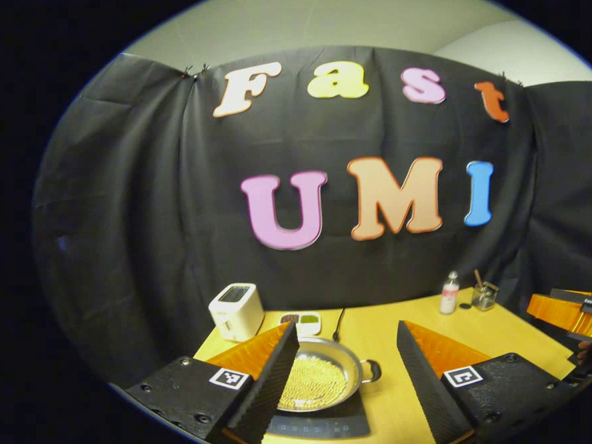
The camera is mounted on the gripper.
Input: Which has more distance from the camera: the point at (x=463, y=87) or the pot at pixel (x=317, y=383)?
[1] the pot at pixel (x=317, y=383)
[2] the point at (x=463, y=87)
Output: 2
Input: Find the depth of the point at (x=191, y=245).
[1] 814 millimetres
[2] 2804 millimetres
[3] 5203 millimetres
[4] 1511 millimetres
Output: 1
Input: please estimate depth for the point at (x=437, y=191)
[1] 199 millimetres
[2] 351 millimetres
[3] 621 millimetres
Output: 3
